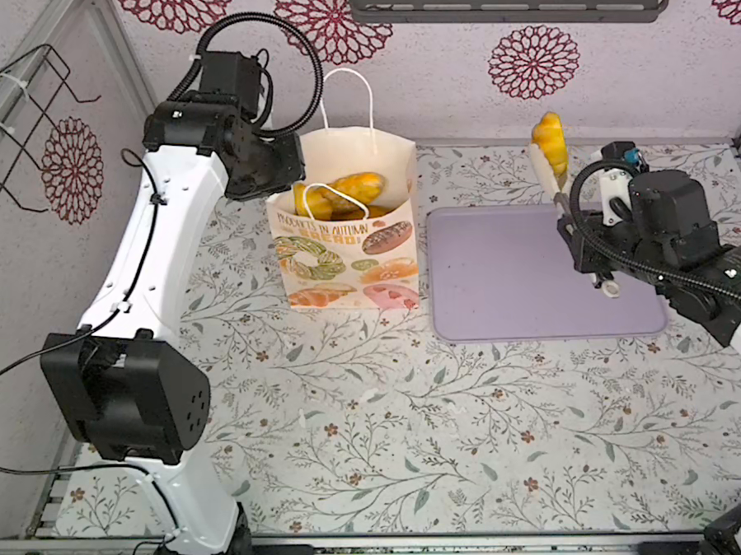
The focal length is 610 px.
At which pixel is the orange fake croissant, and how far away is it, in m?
(364, 184), 0.923 m
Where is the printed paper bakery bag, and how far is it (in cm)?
(326, 261), 87.1 cm
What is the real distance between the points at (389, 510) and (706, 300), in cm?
51.6
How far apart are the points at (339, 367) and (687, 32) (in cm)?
83.4
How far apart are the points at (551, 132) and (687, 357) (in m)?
0.43
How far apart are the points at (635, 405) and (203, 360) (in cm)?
65.4
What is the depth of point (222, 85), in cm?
63.3
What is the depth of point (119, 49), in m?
1.07
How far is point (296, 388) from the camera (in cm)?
91.7
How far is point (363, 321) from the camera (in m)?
0.98
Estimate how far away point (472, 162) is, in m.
1.21
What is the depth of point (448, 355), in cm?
95.1
